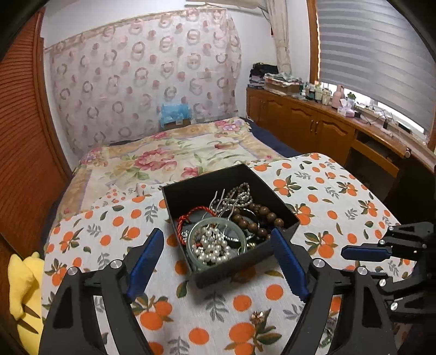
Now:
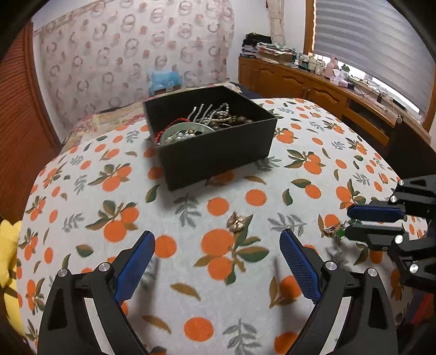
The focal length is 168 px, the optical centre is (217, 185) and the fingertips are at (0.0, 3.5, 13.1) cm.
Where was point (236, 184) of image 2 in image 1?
[258, 280]
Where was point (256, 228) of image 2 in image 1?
[273, 319]
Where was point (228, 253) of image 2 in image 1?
[250, 340]
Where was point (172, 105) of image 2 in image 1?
[191, 188]
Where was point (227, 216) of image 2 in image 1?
[250, 311]
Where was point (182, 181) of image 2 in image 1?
[209, 281]
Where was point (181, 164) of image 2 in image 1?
[211, 276]
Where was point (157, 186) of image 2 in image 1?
[186, 282]
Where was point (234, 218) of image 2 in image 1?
[256, 314]
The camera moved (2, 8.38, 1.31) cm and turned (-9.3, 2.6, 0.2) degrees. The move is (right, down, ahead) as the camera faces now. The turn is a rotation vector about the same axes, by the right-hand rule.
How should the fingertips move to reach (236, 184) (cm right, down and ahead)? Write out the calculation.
Same point in image 1: (258, 280)
Lens distortion: too large to triangulate
Estimated depth ≈ 17.6 cm
Right of the camera = (x − centre x) × depth ÷ focal length = (236 − 217) × 17.6 ÷ 168 = 2.0 cm
Down from the camera = (y − centre y) × depth ÷ focal length = (184 − 185) × 17.6 ÷ 168 = -0.1 cm
Offset = (right, down, depth) − fingertips = (2.0, -0.1, 17.6) − (0.0, 3.5, 13.1) = (2.0, -3.6, 4.5) cm
Would the fingertips close on that exact spot? no
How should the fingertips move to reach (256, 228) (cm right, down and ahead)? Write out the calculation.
Same point in image 1: (273, 319)
Lens distortion: too large to triangulate
Estimated depth ≈ 14.4 cm
Right of the camera ≈ 3.5 cm
Down from the camera ≈ 3.8 cm
Offset = (right, down, depth) − fingertips = (3.5, 3.8, 14.4) − (0.0, 3.5, 13.1) = (3.5, 0.3, 1.3) cm
Would the fingertips close on that exact spot? maybe
